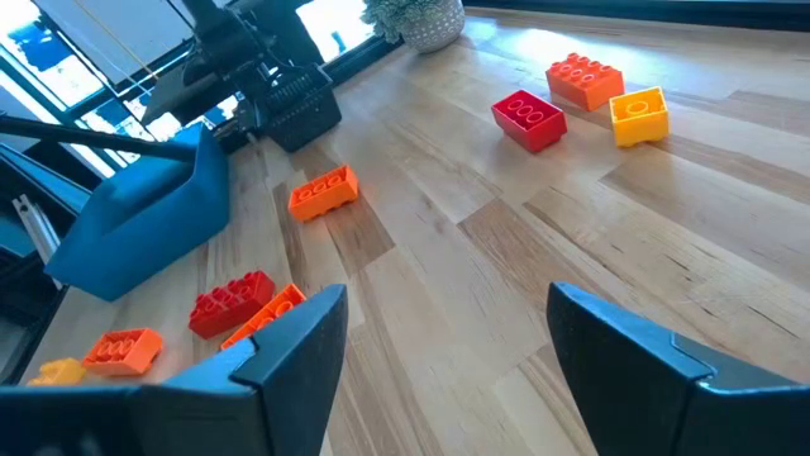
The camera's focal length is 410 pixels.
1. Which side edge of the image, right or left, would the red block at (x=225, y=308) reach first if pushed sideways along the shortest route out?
left
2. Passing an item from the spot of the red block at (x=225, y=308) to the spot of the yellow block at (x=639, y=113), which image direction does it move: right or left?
right
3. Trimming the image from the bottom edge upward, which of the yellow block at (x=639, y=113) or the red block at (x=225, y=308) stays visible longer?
the yellow block
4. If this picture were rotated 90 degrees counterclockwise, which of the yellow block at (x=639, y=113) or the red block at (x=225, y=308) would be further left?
the yellow block
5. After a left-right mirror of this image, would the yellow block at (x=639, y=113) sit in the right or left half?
left
